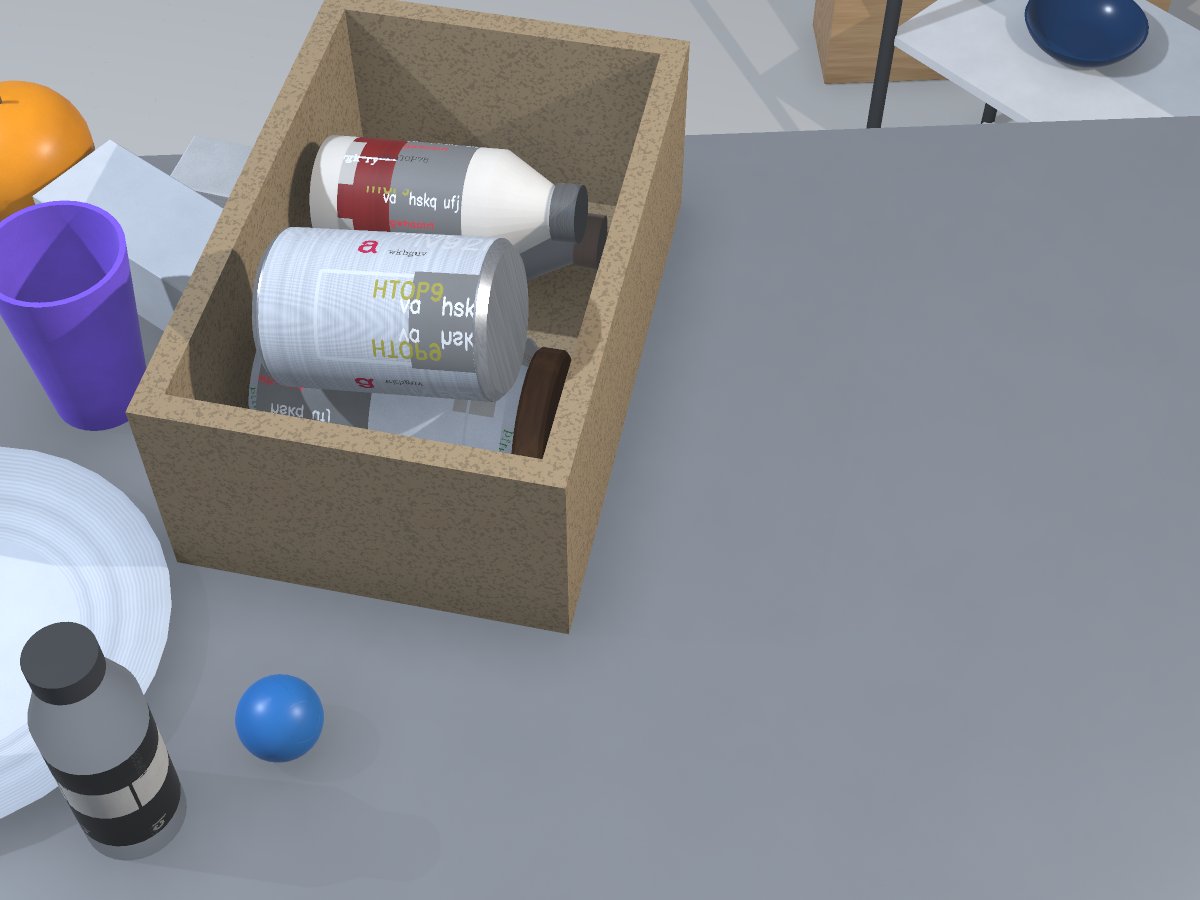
### In this picture, how far from the camera is the ball at [279, 718]?
(A) 163.7 cm (B) 77.4 cm
(B)

### Judge whether the bottle at [441, 192] lies more than 59 cm away from the camera.
(A) No (B) Yes
(B)

### Find the depth of the cup at [82, 328].
(A) 50.8 cm (B) 18.4 cm (C) 84.6 cm (D) 30.6 cm
(C)

### Q: distance between the cup at [82, 328] and the can at [391, 313]?
(A) 123.8 cm (B) 34.4 cm (C) 18.1 cm (D) 65.2 cm
(C)

